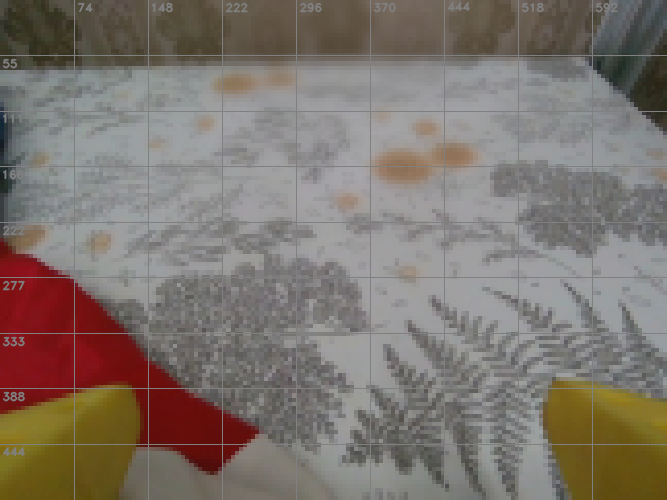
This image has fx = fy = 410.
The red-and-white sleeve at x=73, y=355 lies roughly 4.7 inches from the fingertips.
